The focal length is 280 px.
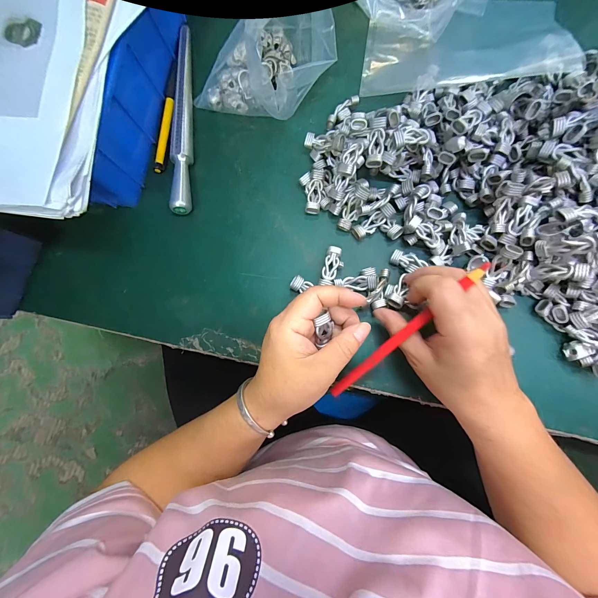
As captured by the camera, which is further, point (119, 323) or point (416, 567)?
point (119, 323)

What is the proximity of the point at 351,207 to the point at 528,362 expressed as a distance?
0.744 ft

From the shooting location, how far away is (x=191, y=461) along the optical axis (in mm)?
234

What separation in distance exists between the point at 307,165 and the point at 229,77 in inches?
5.31

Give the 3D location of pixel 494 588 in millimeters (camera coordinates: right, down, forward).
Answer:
(120, 178, 169)

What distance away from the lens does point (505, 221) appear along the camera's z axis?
10.28 inches

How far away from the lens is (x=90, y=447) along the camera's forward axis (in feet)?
3.472

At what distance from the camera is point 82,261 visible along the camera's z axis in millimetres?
312

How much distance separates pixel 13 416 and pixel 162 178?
1.539 m

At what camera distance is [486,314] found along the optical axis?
0.654 feet

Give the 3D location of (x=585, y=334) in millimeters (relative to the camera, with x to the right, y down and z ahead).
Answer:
(257, 32, 248)

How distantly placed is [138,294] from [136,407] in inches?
39.56

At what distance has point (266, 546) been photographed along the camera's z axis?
0.163 m

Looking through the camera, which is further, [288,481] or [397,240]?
[397,240]

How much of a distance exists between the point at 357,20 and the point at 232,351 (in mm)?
406

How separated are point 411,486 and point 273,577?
0.451 ft

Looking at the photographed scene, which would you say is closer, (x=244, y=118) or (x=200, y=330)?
(x=200, y=330)

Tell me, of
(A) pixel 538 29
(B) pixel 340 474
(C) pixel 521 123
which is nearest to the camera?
(B) pixel 340 474

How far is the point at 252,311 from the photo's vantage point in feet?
0.947

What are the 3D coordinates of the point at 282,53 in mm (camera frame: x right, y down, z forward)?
(-19, -278, 314)

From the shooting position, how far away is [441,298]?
19.7 cm

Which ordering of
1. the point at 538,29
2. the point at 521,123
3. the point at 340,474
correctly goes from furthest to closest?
the point at 538,29 → the point at 521,123 → the point at 340,474

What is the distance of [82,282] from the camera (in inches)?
12.04
